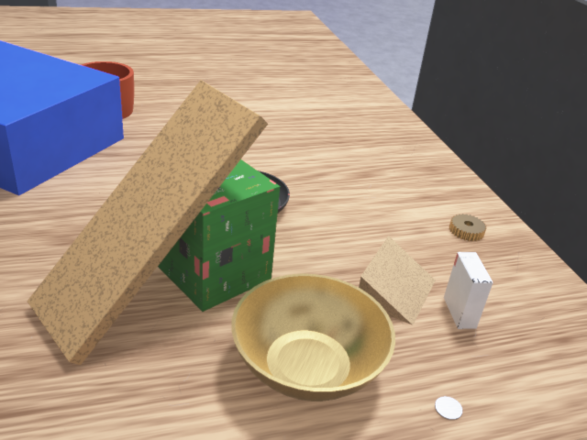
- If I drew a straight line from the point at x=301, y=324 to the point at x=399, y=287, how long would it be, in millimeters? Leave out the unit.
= 104
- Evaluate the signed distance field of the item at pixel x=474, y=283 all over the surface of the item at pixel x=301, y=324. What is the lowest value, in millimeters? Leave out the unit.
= 81
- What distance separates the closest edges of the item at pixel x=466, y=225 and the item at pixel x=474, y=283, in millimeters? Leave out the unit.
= 99
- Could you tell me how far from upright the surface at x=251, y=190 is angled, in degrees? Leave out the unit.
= 89
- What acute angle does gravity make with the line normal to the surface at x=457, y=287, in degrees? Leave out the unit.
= 90
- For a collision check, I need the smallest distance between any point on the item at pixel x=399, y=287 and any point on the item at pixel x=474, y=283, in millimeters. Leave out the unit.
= 14
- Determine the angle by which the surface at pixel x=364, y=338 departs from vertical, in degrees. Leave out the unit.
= 39
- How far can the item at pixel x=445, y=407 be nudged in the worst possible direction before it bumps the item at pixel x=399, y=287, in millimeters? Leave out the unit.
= 80
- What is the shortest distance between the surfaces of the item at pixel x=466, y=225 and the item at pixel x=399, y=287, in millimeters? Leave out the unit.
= 84
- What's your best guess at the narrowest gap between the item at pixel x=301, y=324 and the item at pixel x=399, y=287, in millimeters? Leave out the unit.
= 30
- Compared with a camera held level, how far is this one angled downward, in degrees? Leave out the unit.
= 34
